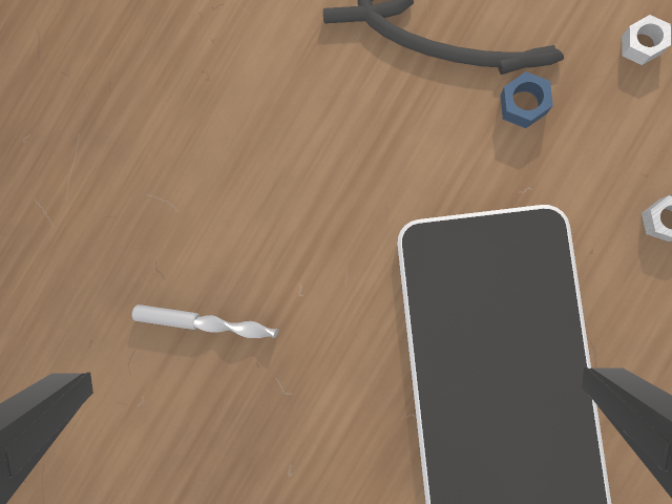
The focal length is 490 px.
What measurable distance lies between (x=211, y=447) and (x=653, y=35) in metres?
0.273

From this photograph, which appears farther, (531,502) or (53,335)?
(53,335)

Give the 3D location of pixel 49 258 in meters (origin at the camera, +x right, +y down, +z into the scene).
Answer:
(-0.148, 0.004, 0.253)

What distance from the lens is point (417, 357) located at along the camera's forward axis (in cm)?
21.2

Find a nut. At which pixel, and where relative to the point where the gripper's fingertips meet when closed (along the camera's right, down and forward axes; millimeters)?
[653, 32], offset (138, -123, 109)

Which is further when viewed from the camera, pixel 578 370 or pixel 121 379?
pixel 121 379

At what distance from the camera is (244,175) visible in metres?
0.241

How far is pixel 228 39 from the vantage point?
249 millimetres

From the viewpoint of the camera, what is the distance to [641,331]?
20.6cm

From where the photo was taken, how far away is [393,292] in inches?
8.82

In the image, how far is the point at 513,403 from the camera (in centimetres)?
20.4

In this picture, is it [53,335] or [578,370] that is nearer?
[578,370]

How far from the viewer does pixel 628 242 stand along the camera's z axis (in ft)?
0.690

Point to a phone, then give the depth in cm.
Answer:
(500,359), 20.6 cm

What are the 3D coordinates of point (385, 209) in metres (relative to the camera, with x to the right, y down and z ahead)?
(0.023, -0.020, 0.228)

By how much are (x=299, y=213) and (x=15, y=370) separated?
0.549 ft

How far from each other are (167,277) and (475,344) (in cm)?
14.9

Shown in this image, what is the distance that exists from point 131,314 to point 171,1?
163 mm

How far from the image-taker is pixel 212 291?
23.8 cm
